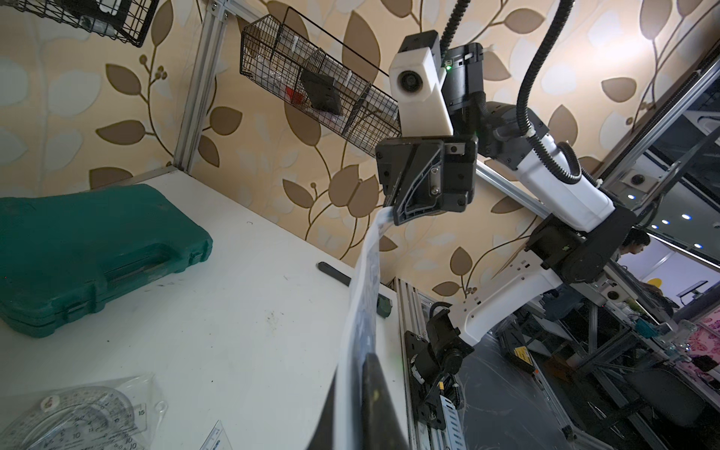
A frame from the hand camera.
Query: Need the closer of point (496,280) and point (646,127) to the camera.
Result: point (496,280)
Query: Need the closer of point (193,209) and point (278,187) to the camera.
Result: point (193,209)
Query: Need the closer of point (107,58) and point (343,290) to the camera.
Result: point (107,58)
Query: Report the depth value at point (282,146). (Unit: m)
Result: 0.720
